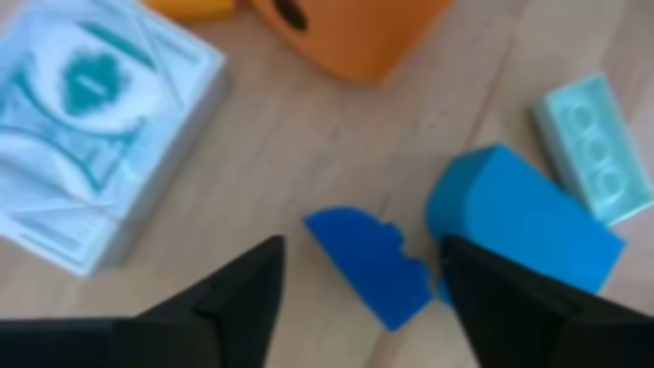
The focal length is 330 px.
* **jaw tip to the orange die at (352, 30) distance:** 6.8 centimetres
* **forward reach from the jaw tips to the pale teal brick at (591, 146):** 4.7 centimetres
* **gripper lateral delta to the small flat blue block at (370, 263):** 0.3 centimetres to the right
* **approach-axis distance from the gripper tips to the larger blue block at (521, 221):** 1.0 centimetres
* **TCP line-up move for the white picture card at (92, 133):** 9.0 centimetres to the left, 3.5 centimetres up
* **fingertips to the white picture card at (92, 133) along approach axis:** 1.3 centimetres
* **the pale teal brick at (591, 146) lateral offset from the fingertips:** 10.6 centimetres to the right
